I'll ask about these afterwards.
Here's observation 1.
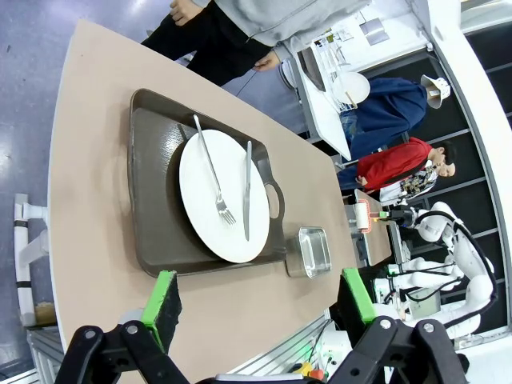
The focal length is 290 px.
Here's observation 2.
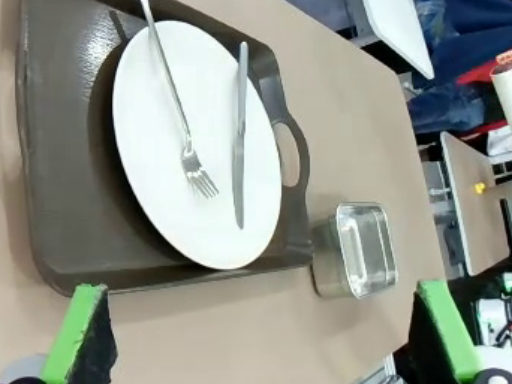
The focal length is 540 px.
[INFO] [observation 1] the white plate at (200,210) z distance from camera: 47 cm
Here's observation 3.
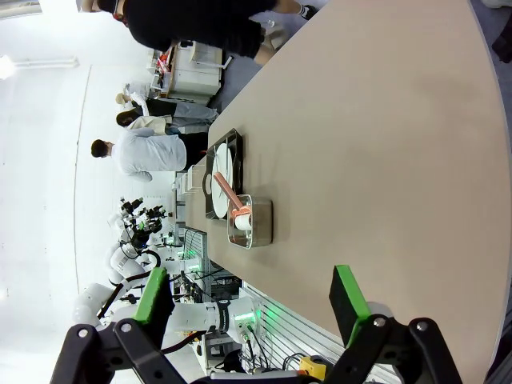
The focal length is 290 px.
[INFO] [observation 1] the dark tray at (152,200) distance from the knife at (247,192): 23 cm
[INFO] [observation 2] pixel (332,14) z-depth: 329 cm
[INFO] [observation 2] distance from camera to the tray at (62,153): 41 cm
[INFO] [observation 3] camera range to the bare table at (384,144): 36 cm
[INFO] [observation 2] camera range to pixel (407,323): 95 cm
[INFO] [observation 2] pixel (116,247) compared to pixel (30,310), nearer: pixel (30,310)
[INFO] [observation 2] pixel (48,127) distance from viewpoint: 40 cm
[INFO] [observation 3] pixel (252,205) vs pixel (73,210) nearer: pixel (252,205)
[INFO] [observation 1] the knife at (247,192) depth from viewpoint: 59 cm
